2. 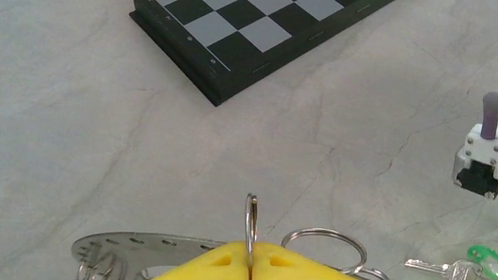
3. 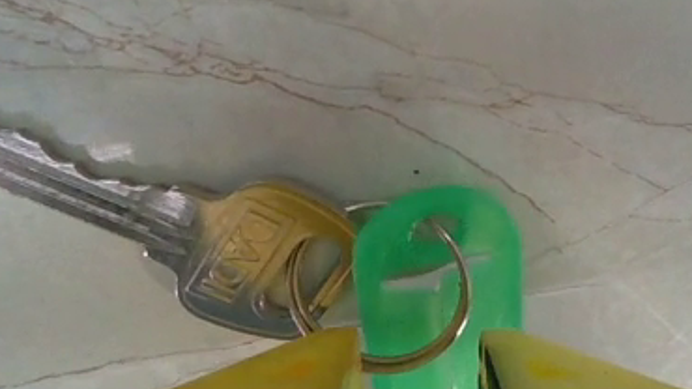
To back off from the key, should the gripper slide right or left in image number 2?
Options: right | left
left
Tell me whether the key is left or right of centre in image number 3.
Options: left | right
left
